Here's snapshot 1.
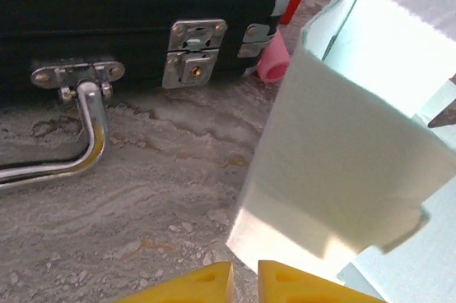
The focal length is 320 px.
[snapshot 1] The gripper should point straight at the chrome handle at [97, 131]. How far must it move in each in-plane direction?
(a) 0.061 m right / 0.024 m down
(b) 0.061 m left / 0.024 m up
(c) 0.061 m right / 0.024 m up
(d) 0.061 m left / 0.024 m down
b

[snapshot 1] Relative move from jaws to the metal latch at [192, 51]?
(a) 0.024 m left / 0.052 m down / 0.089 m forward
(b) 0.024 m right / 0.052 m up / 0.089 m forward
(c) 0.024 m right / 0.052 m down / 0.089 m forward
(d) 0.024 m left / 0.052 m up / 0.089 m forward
d

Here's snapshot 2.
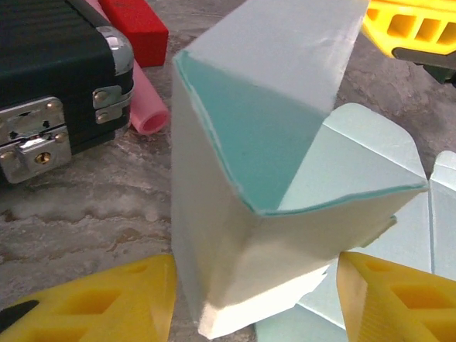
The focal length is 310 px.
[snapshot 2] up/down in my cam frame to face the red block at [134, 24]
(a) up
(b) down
a

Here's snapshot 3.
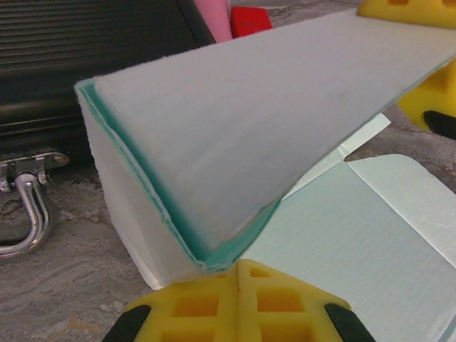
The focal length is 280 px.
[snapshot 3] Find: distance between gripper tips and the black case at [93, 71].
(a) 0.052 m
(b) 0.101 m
b

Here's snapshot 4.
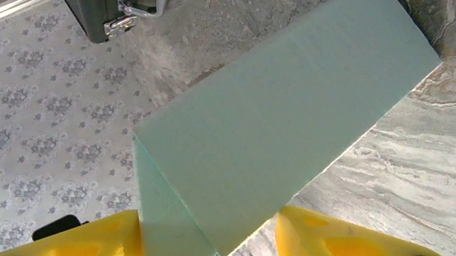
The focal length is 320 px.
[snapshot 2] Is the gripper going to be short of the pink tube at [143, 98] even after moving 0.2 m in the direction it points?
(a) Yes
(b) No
b

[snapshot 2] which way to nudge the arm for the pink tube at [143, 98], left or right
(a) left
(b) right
a

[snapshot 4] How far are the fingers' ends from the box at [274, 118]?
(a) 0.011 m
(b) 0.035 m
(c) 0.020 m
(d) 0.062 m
b

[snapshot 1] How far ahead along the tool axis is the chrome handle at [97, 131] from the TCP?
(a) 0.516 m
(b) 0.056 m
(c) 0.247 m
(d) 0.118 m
b

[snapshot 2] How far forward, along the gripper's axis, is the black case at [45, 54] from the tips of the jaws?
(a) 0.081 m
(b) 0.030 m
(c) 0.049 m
c

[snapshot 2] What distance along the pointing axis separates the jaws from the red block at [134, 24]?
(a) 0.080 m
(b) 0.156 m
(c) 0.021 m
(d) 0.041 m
b

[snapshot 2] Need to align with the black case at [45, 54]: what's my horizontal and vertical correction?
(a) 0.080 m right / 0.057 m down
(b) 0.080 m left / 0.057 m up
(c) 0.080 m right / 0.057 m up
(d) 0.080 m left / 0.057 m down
b

